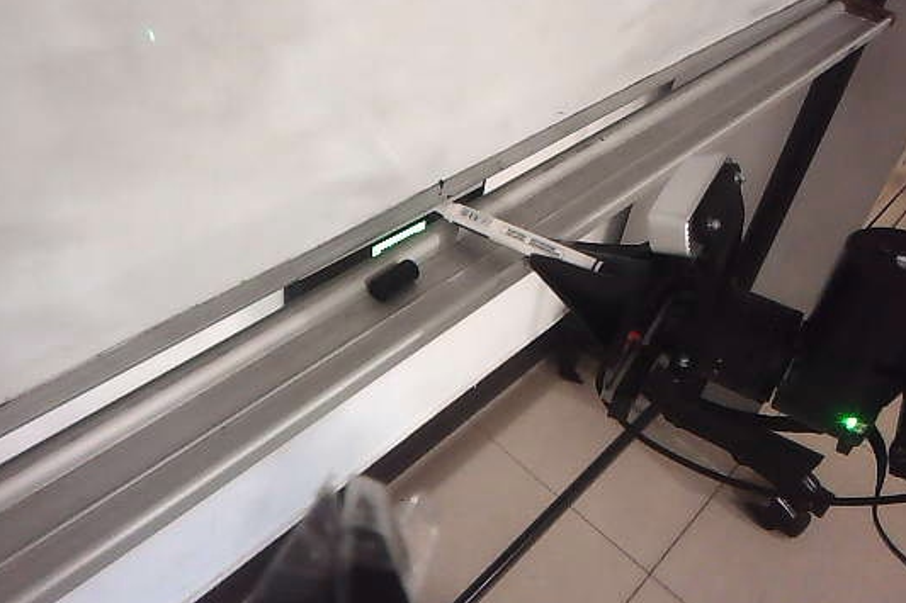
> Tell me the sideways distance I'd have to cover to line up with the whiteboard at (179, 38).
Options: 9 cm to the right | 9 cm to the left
9 cm to the left
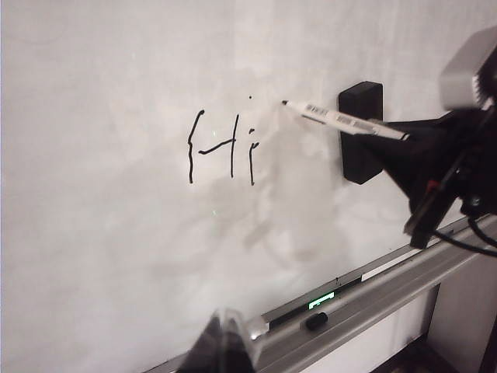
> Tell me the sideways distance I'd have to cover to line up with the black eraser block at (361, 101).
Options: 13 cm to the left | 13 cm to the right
13 cm to the right
